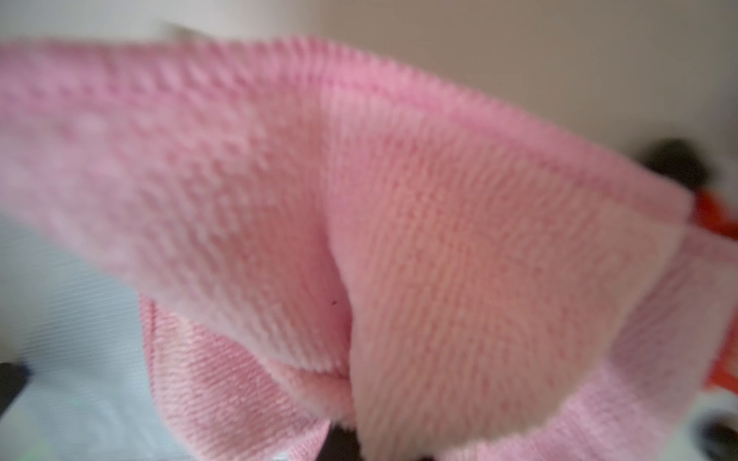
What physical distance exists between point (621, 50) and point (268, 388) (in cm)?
14.5

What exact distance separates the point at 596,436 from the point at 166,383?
0.512 ft

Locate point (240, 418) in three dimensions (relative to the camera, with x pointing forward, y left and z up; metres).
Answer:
(0.089, 0.044, -0.061)

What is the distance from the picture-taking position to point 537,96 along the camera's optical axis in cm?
7.8

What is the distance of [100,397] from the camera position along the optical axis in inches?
5.42

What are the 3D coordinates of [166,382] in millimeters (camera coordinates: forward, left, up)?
(90, 70, -50)

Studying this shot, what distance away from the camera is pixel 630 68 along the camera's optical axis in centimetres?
7.3

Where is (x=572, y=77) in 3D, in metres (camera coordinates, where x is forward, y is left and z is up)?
(0.075, -0.060, 0.041)

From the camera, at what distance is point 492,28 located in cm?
7.3

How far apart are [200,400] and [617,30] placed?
0.542ft

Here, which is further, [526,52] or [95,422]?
[95,422]

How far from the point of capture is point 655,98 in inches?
2.95

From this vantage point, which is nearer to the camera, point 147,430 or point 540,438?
point 540,438

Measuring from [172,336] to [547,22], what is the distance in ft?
0.487

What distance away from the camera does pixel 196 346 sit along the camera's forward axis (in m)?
0.089

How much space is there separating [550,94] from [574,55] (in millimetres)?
10

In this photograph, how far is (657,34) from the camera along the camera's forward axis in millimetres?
70

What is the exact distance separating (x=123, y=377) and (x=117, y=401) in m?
0.021

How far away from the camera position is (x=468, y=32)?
7.4cm

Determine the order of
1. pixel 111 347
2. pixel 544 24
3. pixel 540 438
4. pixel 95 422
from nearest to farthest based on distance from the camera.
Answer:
pixel 544 24 < pixel 540 438 < pixel 111 347 < pixel 95 422

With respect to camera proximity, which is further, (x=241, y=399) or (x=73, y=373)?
(x=73, y=373)

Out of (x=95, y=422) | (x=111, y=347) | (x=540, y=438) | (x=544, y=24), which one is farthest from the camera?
(x=95, y=422)

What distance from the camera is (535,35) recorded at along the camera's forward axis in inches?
2.87
